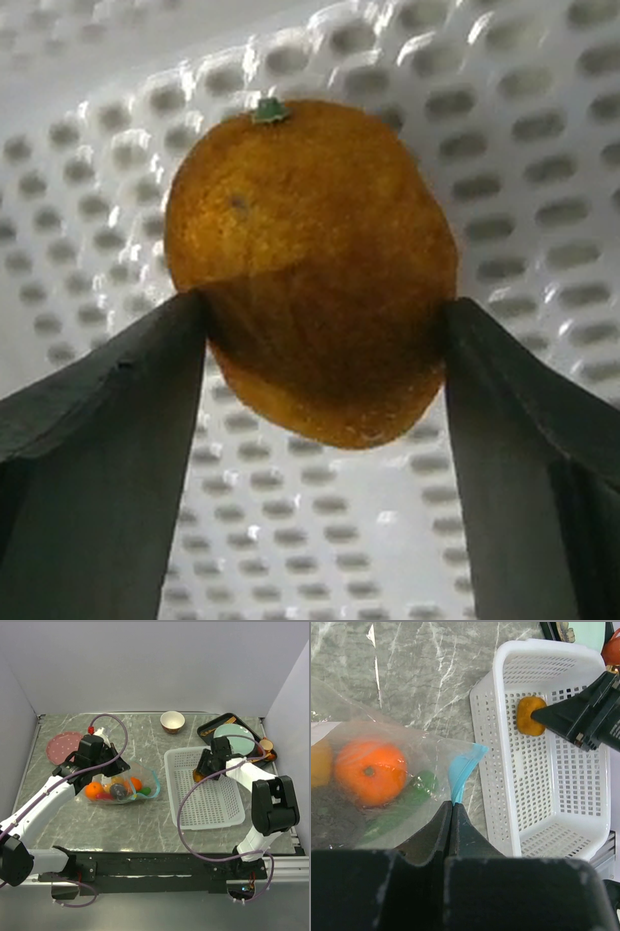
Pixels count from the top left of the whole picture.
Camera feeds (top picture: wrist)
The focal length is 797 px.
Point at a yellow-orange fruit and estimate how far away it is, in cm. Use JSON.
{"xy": [306, 221], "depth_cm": 13.1}
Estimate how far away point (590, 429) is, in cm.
8.4
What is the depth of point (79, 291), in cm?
21.0
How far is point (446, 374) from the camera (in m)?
0.134
